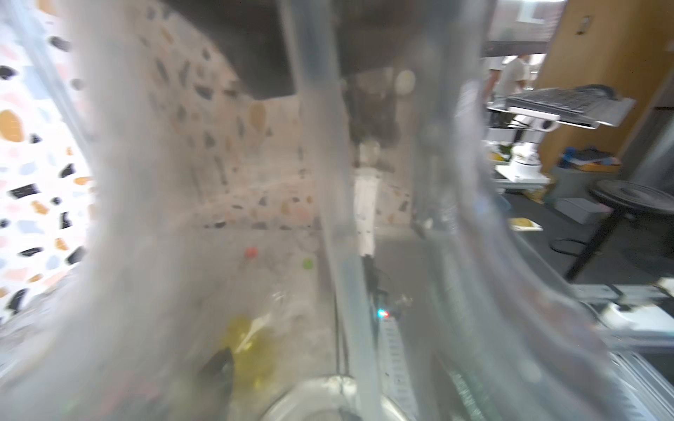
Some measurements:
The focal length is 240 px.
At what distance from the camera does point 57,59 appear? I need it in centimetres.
Approximately 58 cm
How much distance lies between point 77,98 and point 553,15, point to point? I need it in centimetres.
Approximately 113 cm
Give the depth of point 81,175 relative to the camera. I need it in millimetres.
Approximately 673 mm
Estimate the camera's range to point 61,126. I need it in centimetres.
Approximately 62 cm
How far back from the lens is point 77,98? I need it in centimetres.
Approximately 62 cm
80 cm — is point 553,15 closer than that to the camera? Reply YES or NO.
YES
